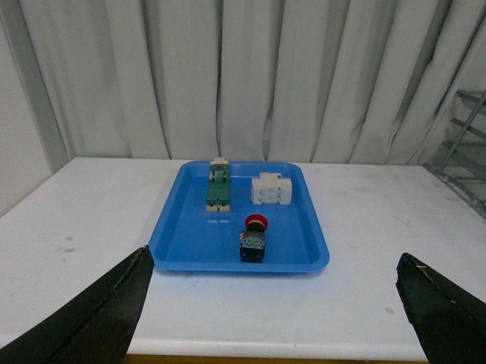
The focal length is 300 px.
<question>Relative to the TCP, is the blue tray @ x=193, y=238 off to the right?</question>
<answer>No.</answer>
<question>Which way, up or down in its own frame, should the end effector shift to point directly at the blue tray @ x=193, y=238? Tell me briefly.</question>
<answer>You'd move down.</answer>
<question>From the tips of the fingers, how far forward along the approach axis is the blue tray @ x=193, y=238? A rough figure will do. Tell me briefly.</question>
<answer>12 inches in the pointing direction.</answer>
